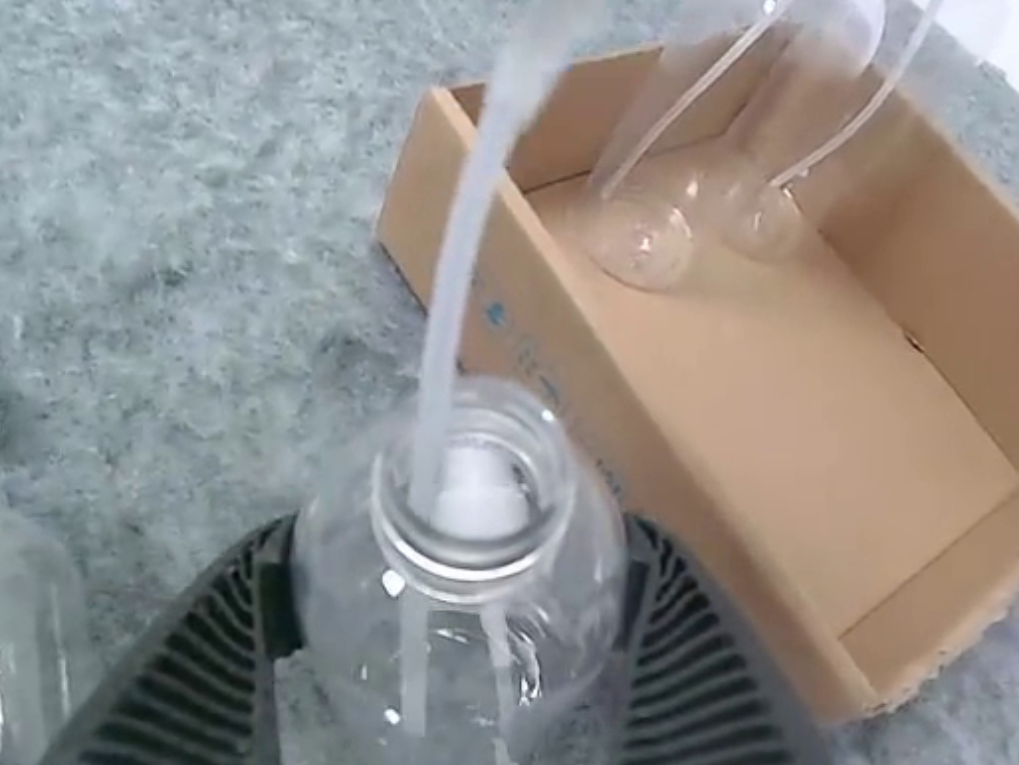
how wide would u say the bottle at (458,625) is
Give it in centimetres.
4.6 cm.
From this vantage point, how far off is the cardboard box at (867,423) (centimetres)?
26.3 cm.
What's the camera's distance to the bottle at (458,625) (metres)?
0.113 m.
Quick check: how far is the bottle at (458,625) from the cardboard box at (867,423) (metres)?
0.190 m.
